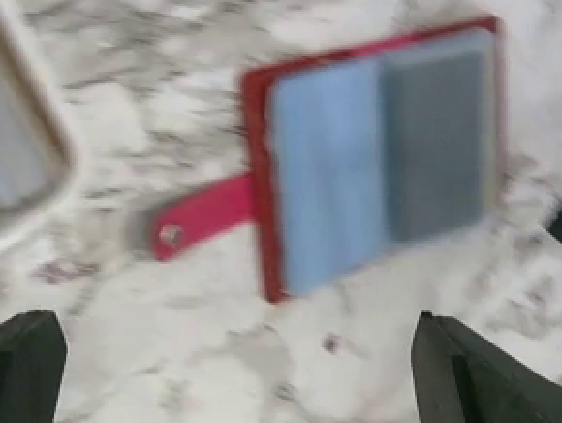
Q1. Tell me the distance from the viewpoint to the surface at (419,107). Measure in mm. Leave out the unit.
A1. 351

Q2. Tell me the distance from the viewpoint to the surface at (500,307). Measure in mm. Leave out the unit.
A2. 455

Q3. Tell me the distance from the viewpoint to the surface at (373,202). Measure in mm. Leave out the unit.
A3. 354

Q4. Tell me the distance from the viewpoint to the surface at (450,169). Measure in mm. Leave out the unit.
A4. 371

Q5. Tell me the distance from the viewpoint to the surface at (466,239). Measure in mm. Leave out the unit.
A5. 420

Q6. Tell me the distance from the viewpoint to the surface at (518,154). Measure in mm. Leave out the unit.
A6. 432

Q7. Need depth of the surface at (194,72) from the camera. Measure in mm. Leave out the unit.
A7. 295

